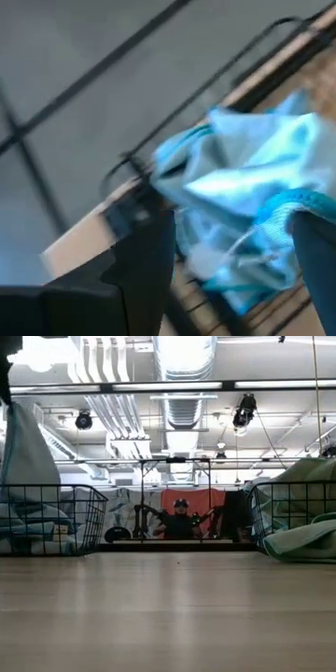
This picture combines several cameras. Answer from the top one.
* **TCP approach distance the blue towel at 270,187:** 14.2 centimeters
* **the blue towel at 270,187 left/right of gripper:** Right
